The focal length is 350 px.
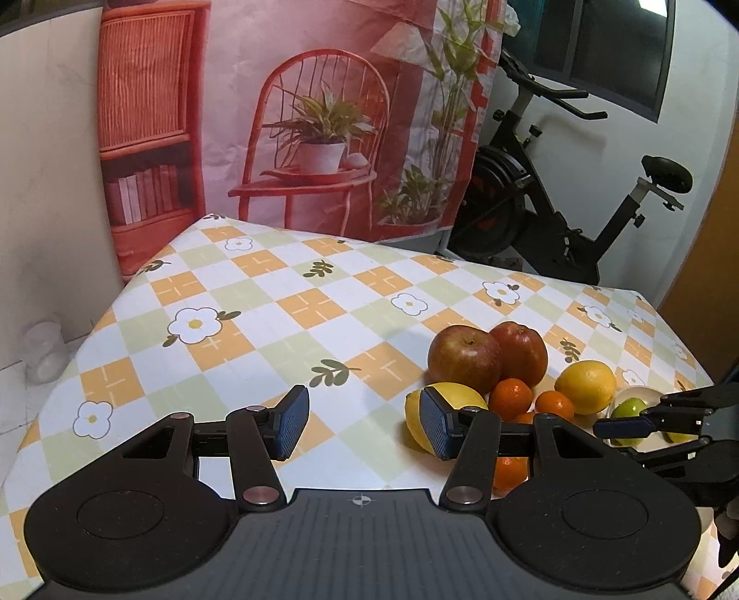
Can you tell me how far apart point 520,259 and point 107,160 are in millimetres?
1577

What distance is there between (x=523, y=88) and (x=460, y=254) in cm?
81.0

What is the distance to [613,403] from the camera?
0.899 feet

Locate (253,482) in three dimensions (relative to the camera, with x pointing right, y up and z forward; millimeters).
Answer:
(-23, -36, 65)

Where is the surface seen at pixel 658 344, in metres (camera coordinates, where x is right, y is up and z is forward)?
(0.506, -0.056, 0.427)

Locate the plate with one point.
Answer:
[639, 392]

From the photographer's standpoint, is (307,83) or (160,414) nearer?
(160,414)

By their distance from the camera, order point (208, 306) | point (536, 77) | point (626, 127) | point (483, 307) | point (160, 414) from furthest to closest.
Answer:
1. point (536, 77)
2. point (626, 127)
3. point (483, 307)
4. point (208, 306)
5. point (160, 414)

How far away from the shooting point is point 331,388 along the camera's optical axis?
287mm

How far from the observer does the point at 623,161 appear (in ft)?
3.427

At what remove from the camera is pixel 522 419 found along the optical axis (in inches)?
9.91

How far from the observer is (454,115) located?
1.038m

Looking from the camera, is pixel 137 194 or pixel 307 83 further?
pixel 307 83

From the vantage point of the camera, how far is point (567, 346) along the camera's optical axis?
385 mm

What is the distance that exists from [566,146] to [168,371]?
1.662 meters

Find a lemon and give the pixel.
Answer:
[455,394]

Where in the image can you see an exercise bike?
(560,244)

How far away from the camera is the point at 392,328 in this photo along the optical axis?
1.195ft

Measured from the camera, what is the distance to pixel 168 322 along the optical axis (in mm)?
312

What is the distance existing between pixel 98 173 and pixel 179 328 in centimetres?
60.3
